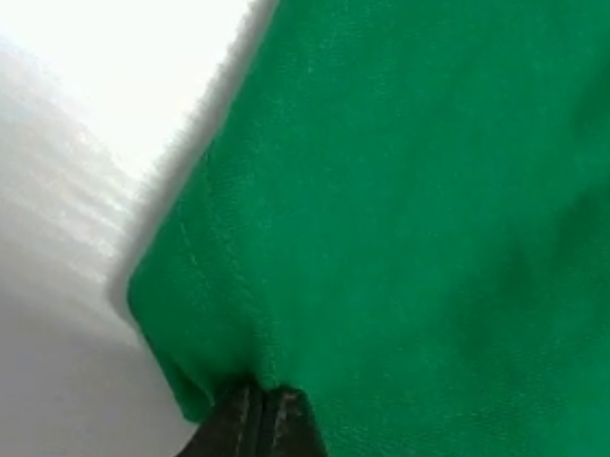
Can you tell how far the green cloth at x=556, y=171 is from the camera? Tell me briefly. Answer: Depth: 0.158 meters.
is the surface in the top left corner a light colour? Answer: yes, it's whitish
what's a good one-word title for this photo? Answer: fabric
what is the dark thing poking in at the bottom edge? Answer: the gripper's fingertips
Could you estimate how far the spot at x=296, y=232 is from the camera? Answer in a sentence. Answer: I'd say 0.144 meters.
Please determine whether the spot at x=79, y=250 is closer to the camera than the spot at x=571, y=412. (Y/N) Answer: Y
